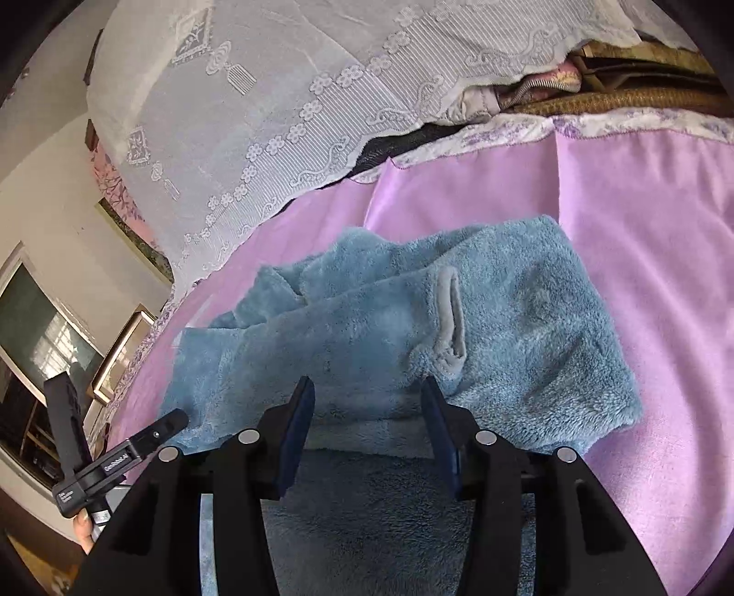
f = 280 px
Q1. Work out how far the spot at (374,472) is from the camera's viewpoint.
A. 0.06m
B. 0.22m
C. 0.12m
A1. C

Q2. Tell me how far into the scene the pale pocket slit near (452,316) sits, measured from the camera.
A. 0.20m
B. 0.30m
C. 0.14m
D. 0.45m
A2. C

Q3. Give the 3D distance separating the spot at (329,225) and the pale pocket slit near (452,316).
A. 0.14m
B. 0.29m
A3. B

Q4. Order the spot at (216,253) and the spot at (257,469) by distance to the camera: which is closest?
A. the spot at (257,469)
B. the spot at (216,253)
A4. A

